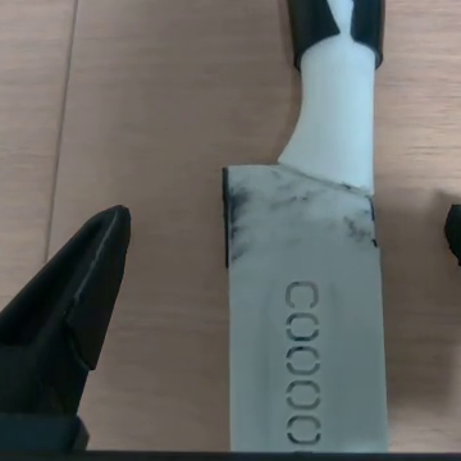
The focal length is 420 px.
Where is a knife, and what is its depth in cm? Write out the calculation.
Pixel: (282, 205)
Edge pixels: (226, 227), (374, 225)
Size in pixels = √((374 − 226)² + (227 − 225)²) = 148 px
True size ≈ 4.4 cm
Distance from the camera = focal length × true size ÷ size in pixels = 420 × 4.4 ÷ 148 = 12.5 cm
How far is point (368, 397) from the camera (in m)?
0.112
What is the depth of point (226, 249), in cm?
13.9
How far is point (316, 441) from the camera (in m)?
0.109
